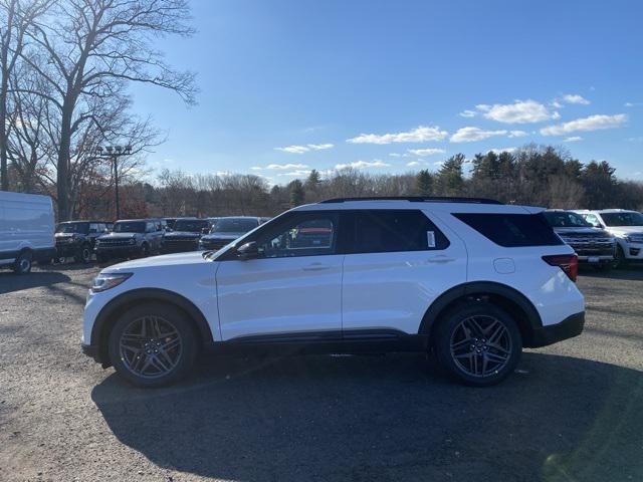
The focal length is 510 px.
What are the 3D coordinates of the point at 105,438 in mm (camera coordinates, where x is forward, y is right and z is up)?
(4023, -1701, -1558)

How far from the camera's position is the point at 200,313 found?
496cm

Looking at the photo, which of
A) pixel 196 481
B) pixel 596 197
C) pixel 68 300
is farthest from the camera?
pixel 596 197

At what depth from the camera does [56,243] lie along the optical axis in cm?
2338

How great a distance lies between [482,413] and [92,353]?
377 cm

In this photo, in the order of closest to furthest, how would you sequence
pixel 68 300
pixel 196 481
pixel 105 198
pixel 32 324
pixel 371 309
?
pixel 196 481 → pixel 371 309 → pixel 32 324 → pixel 68 300 → pixel 105 198

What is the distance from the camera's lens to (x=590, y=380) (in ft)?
17.3

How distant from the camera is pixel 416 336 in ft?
16.4

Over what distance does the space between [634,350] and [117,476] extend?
6.04 metres

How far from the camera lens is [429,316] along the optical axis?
16.4 feet

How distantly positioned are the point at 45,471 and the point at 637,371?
571 cm

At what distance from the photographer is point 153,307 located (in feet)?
16.5

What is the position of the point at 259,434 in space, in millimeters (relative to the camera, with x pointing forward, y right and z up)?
(4062, -492, -1541)

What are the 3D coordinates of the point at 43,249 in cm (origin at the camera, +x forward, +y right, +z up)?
(1894, -1032, -32)

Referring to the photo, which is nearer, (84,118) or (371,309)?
(371,309)

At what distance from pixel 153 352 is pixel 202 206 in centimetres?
7478

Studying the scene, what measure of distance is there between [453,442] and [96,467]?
102 inches

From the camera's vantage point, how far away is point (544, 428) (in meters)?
4.12

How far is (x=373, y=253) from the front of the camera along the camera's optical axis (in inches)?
200

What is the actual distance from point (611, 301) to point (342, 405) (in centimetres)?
770

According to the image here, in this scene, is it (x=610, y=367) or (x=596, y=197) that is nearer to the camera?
(x=610, y=367)

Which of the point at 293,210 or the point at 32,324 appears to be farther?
the point at 32,324

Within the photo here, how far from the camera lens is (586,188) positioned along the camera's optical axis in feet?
232
